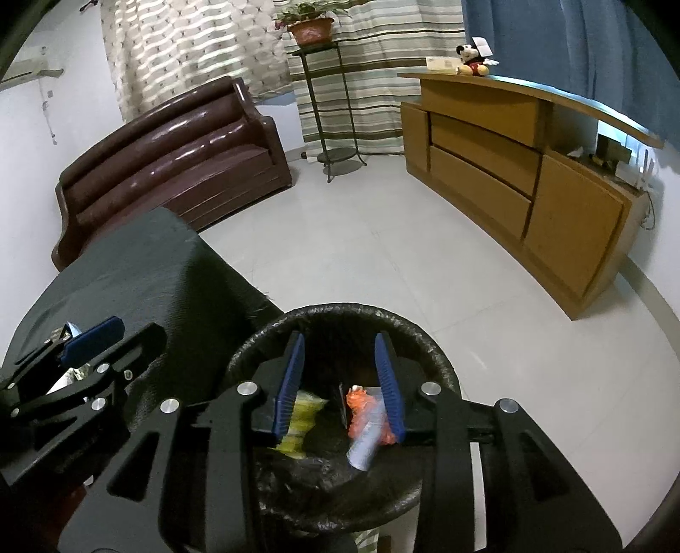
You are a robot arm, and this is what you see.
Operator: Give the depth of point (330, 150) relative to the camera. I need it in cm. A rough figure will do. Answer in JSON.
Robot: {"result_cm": 175}
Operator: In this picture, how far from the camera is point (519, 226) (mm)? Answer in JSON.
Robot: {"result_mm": 804}
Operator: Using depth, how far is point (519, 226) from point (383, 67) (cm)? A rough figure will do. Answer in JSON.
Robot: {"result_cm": 139}
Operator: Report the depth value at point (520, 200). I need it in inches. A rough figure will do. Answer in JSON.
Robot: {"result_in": 29}
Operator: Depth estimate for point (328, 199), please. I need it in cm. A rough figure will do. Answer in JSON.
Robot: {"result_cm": 152}
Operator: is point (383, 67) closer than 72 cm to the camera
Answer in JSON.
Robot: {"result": false}
